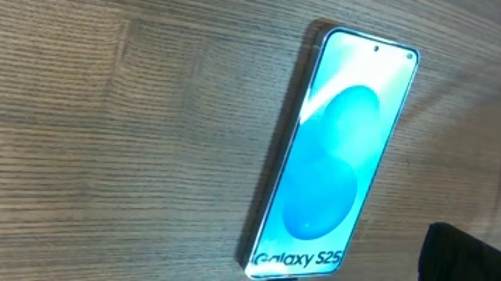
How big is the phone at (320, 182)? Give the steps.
True size ~ 14.3 cm
Edge pixels: (286, 276), (375, 37)
Size in the image = sqrt((375 - 286)**2 + (276 - 37)**2) = 255 px
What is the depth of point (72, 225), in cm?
20.2
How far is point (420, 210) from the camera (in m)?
0.31
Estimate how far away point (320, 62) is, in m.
0.22
